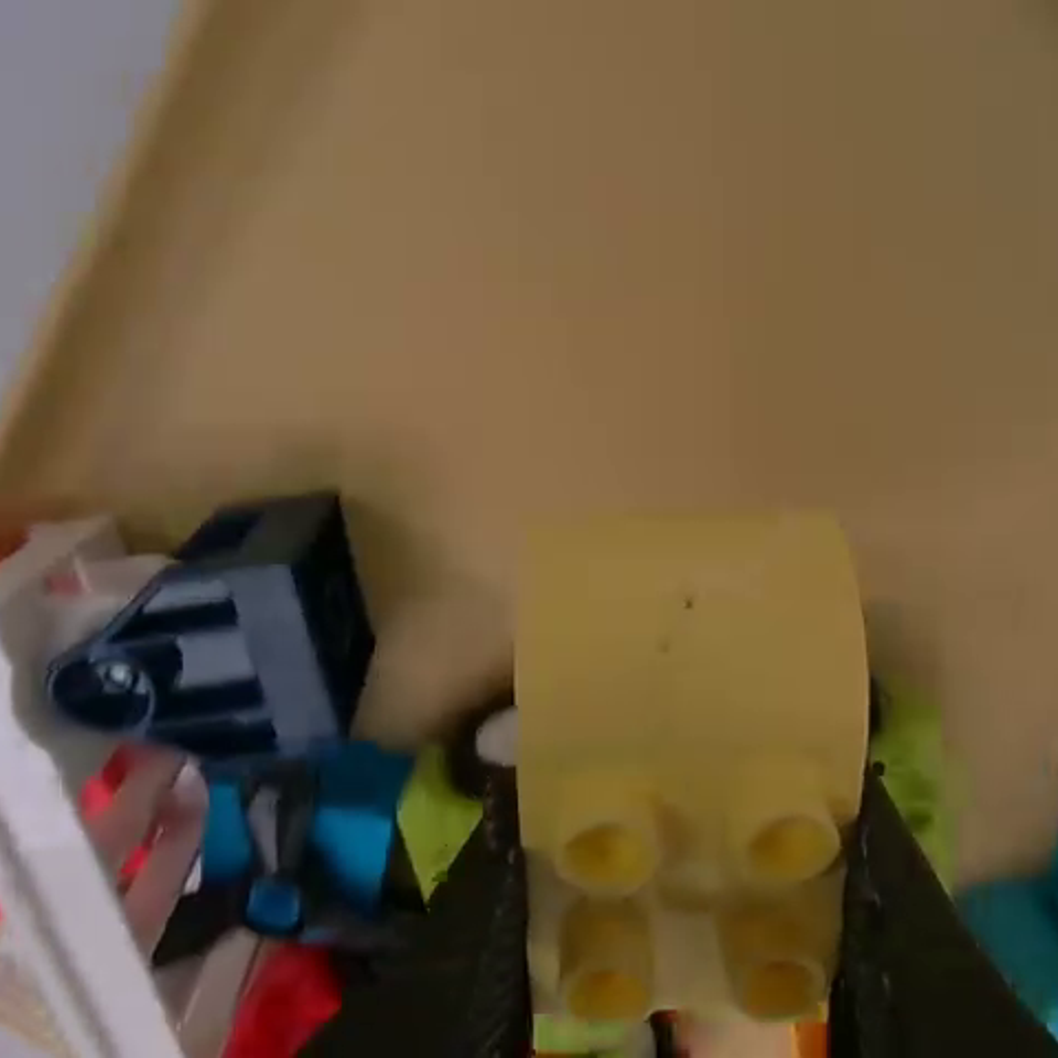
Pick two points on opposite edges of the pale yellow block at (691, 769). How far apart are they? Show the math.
True size ~ 3.1 cm
Edges: (518, 774), (864, 765)
Size in pixels = sqrt((864 - 518)**2 + (774 - 765)**2) = 346 px
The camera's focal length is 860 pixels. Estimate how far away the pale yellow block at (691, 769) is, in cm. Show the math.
Depth = focal length * true size / size in pixels = 860 * 3.1 / 346 = 7.7 cm
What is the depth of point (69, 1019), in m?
0.137
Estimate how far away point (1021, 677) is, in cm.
16.0
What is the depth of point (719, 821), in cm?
7.6
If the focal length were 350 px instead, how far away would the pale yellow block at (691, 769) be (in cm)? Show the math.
Depth = focal length * true size / size in pixels = 350 * 3.1 / 346 = 3.1 cm
